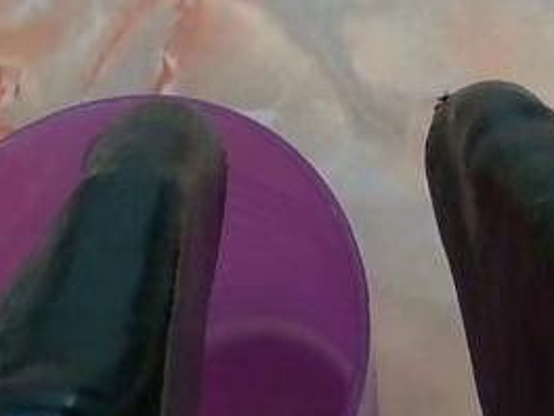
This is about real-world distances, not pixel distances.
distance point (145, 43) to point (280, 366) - 10.6 centimeters
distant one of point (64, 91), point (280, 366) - point (64, 91)
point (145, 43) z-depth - 24.1 centimeters
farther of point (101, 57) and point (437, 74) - point (101, 57)
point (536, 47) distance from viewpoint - 20.4 centimeters
